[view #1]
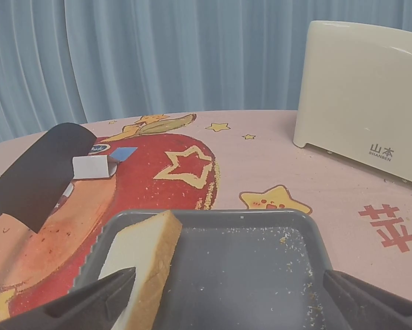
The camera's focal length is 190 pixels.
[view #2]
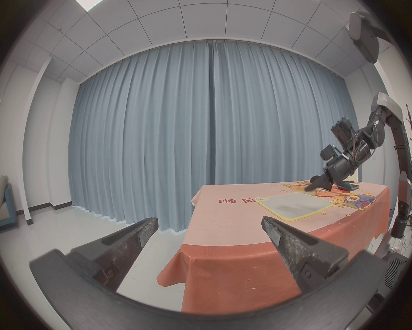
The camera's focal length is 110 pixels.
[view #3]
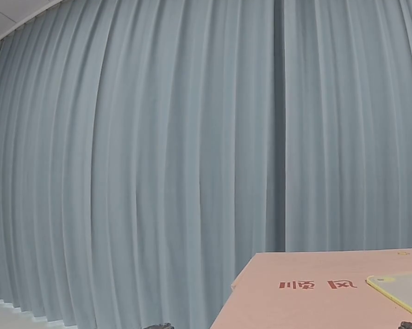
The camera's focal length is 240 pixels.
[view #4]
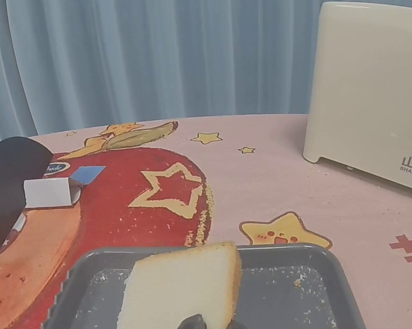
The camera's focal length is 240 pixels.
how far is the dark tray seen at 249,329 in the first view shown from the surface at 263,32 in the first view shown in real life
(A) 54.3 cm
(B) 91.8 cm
B
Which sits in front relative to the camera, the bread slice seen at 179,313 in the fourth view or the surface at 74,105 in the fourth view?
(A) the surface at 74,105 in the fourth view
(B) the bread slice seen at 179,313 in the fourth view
B
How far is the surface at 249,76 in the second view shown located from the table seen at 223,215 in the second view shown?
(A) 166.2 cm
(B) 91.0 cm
A
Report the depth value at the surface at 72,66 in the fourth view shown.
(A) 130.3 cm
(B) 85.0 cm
B
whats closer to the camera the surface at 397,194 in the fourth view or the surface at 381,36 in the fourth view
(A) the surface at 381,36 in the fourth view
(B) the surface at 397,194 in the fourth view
A
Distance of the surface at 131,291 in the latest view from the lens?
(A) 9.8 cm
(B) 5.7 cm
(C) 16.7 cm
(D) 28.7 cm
A
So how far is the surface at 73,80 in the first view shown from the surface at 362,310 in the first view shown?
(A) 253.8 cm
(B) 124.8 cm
B
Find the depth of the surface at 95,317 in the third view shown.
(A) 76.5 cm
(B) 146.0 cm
B
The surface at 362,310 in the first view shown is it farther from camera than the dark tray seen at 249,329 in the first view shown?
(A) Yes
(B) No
B
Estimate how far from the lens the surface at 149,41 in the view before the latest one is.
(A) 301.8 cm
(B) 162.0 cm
B
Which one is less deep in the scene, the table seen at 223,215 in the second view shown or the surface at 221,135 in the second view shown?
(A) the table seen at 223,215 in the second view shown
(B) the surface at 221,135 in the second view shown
A
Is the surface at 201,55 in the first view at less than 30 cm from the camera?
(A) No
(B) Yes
A
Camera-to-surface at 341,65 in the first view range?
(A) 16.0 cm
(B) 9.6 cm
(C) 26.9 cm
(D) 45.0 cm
A
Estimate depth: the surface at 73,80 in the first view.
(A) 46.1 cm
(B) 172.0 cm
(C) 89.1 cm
C
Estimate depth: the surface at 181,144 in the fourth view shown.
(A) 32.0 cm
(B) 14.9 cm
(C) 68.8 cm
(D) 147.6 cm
A
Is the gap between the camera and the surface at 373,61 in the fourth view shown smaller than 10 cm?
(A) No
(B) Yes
A
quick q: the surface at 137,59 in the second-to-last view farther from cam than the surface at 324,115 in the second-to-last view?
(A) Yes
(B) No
A
